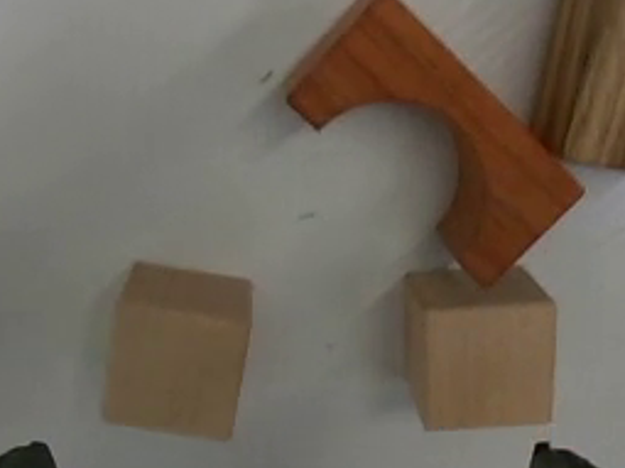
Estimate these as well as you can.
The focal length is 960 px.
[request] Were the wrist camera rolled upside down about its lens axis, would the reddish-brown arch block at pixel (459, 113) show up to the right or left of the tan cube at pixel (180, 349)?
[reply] left
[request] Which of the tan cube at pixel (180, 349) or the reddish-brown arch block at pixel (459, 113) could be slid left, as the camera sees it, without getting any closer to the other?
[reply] the tan cube
